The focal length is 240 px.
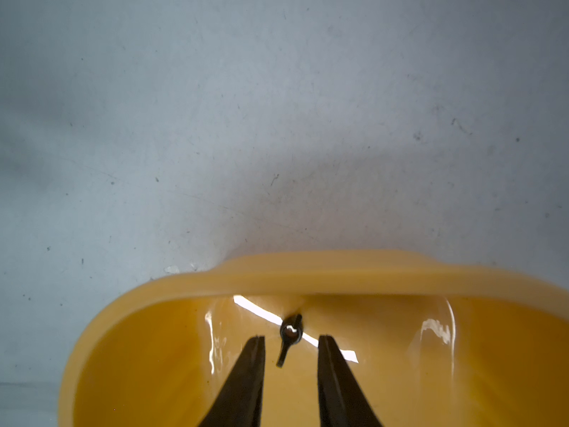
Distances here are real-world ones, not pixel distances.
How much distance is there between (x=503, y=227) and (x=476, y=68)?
0.068 m

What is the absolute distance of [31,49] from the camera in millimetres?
135

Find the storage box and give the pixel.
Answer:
(327,275)

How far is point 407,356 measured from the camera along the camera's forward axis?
0.122m

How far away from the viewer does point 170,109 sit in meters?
0.126

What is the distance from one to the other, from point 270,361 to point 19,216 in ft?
0.548

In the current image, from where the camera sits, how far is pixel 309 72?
0.370 ft

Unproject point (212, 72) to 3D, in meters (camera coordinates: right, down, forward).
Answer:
(-0.035, -0.065, 0.120)

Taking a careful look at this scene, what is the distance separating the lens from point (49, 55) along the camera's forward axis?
0.134 meters

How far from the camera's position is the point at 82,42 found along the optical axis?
130 millimetres

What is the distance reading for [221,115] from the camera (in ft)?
0.399

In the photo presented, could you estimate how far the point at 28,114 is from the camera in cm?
13.9

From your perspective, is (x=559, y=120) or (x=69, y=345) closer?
(x=559, y=120)

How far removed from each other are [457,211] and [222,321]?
13.2 cm

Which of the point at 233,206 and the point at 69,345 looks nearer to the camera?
the point at 233,206

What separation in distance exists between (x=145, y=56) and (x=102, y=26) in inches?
1.10

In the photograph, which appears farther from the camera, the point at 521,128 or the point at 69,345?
the point at 69,345

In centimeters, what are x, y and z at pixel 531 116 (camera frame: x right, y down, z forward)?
(10.8, -3.9, 10.0)
